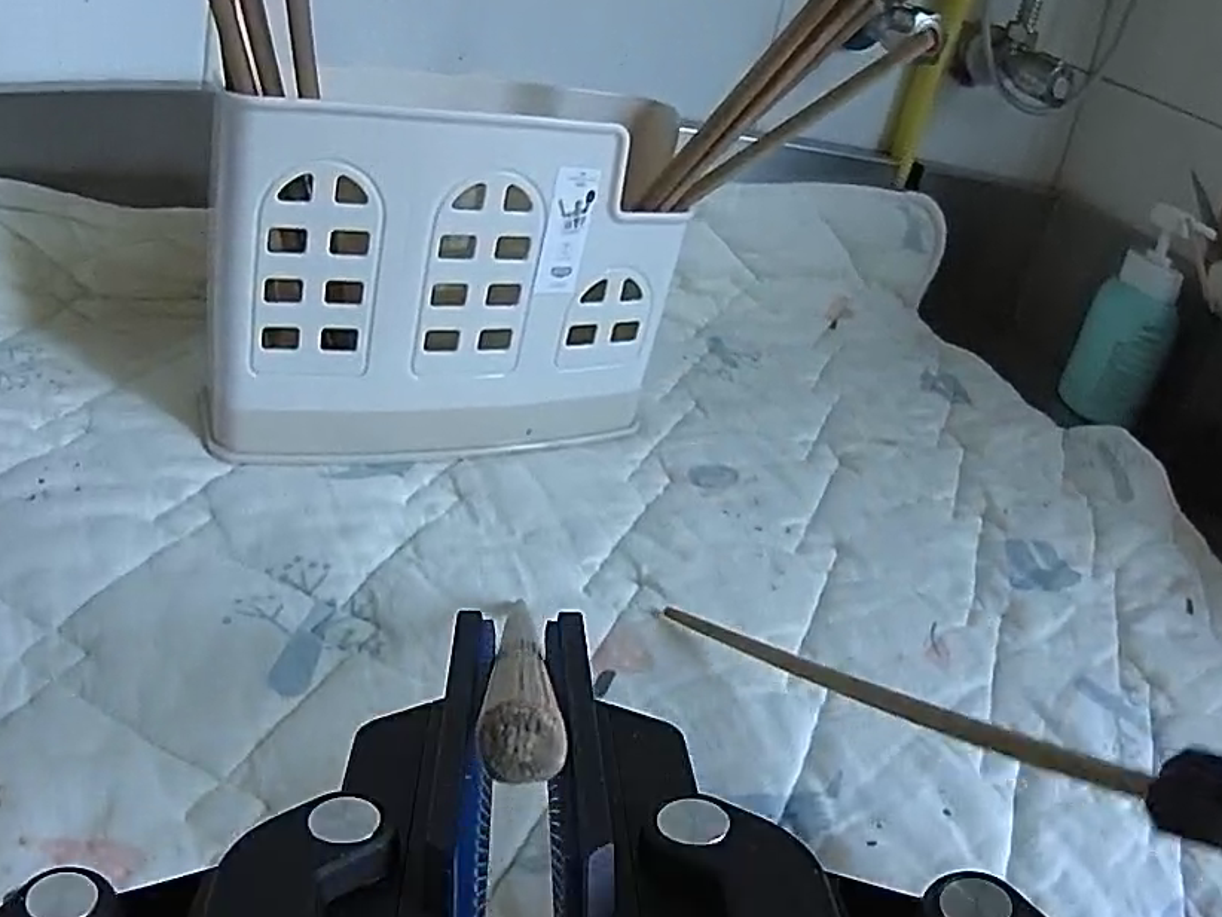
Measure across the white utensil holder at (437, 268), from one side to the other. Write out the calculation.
Real size ~ 15.7 cm
Edge pixels: (443, 456), (453, 78)
Apparent size = sqrt((453 - 443)**2 + (456 - 78)**2) = 378 px
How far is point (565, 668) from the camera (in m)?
0.109
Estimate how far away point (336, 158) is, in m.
0.298
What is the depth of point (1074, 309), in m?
0.650
